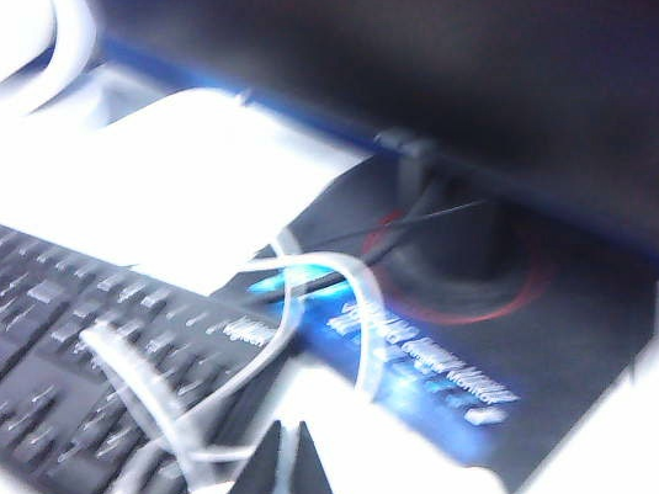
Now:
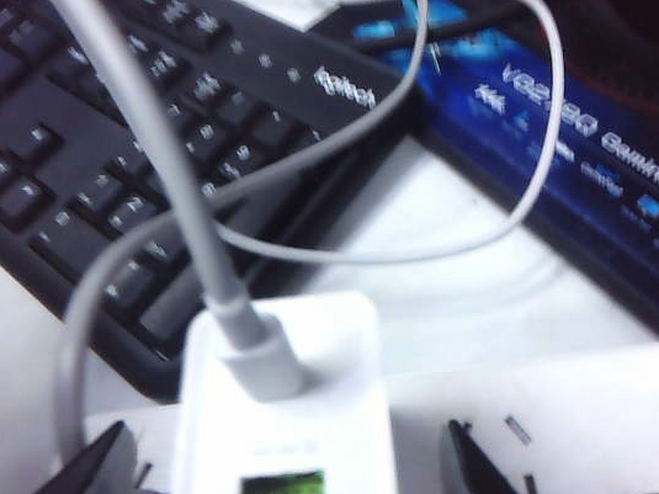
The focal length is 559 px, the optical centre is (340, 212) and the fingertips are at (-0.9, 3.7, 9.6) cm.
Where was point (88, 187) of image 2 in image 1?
[78, 434]
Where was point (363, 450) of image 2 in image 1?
out of view
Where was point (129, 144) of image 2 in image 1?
[103, 398]
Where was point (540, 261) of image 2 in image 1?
[392, 424]
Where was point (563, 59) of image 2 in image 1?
[379, 297]
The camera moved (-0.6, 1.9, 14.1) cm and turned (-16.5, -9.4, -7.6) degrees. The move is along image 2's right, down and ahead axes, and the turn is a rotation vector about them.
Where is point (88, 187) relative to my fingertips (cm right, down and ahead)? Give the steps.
In image 1: (78, 434)
Lens distortion: small
With the camera's turn undone = (78, 434) rotated by (16.5, 9.4, 7.6) degrees = (181, 229)
Disparity in x = 181 - 88 = 93 px
Pixels from centre = 181 - 340 = -159 px
Depth = (focal length · move right - pixels from centre · move ahead) / disparity = (559 · (-0.6) - (-159) · 14.1) / 93 = (-335.4 - (-2241.9)) / 93 = 1906.5 / 93 = 20.5 cm
Right of the camera = (x - centre x) · depth / focal length = (88 - 340) · 20.5 / 559 = -9.2 cm
Down from the camera = (y - centre y) · depth / focal length = (187 - 212) · 20.5 / 559 = -0.9 cm
From the fingertips = (right, down, depth) - fingertips = (-9.2, -0.9, 20.5) - (-0.9, 3.7, 9.6) = (-8.3, -4.6, 10.9) cm
Between the fingers? no
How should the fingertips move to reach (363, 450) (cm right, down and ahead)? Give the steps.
In image 1: out of view, so can't triangulate
Depth by eye ≈ 8.6 cm
Right of the camera = (x - centre x) · depth / focal length = (363 - 340) · 8.6 / 559 = 0.4 cm
Down from the camera = (y - centre y) · depth / focal length = (450 - 212) · 8.6 / 559 = 3.7 cm
From the fingertips = (right, down, depth) - fingertips = (0.4, 3.7, 8.6) - (-0.9, 3.7, 9.6) = (1.3, 0.0, -1.0) cm
Between the fingers? yes
